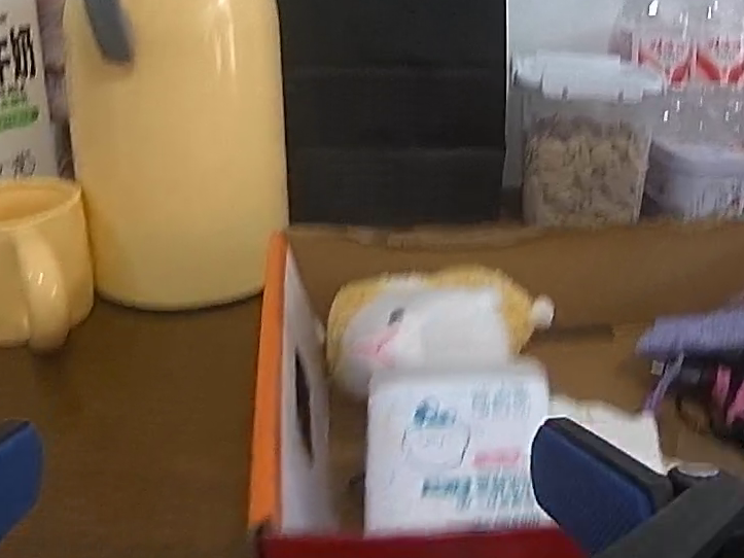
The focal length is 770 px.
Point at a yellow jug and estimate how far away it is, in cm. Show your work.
Pixel: (175, 104)
Endpoints: (65, 59), (280, 48)
Size in the image = sqrt((280 - 65)^2 + (59 - 48)^2) = 215 px
Real size: about 13.2 cm
Depth = focal length * real size / size in the image = 770 * 13.2 / 215 = 47.3 cm
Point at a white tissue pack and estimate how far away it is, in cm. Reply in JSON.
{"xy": [448, 449], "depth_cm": 23.1}
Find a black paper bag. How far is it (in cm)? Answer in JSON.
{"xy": [381, 11], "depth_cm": 55.1}
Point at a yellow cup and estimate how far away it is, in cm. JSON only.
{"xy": [15, 264], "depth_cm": 39.8}
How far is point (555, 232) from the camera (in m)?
0.396
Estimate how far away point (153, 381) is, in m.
0.397
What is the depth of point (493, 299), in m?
0.297
